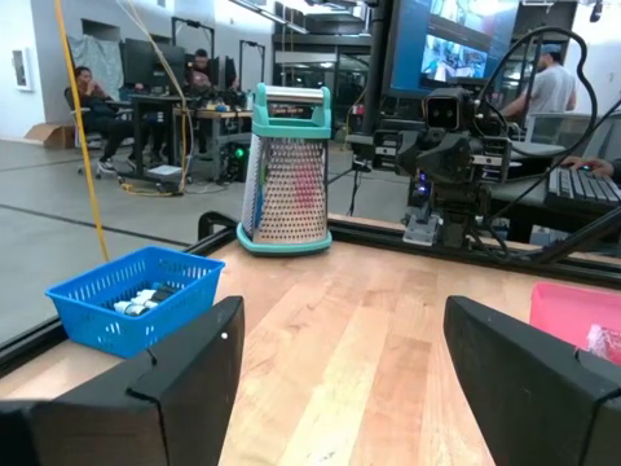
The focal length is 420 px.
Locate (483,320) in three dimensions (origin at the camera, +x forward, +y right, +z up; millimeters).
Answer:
(89, 37, -19)

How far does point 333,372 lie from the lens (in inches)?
15.90

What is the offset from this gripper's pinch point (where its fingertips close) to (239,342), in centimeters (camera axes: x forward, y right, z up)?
(-1.1, -2.5, -0.6)

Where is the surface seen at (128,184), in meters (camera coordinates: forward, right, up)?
(4.398, -1.921, 0.511)

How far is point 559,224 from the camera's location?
91.1 cm

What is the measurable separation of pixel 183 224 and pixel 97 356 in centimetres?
310.8

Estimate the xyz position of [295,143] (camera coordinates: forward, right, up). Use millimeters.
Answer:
(635, -23, 135)

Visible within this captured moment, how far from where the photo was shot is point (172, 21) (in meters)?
4.762

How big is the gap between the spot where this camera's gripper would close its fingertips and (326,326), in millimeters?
383

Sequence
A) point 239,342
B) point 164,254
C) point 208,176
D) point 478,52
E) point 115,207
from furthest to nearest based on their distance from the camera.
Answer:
point 208,176 → point 115,207 → point 478,52 → point 164,254 → point 239,342

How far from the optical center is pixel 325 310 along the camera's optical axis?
0.520 meters

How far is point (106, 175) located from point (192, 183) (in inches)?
37.28

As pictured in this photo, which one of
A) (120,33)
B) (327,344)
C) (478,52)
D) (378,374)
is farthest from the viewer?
(120,33)

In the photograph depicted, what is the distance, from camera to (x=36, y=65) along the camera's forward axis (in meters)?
5.195

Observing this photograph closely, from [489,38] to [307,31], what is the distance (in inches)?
152.39

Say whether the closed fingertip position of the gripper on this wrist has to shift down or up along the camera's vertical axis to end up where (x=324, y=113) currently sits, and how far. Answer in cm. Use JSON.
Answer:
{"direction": "up", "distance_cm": 20.1}

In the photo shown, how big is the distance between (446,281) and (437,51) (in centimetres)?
81.5

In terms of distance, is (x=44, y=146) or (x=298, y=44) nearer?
(x=298, y=44)

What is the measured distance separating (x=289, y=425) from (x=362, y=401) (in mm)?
72

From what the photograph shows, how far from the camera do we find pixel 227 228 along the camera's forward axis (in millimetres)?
735

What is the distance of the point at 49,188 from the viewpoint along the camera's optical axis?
390.4 centimetres

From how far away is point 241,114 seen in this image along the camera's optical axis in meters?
4.593

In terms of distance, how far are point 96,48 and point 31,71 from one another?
101.3 centimetres

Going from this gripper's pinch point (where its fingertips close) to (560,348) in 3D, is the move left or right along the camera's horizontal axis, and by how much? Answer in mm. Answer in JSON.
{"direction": "right", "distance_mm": 37}

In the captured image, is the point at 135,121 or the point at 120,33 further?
the point at 120,33

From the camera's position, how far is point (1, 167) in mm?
4492
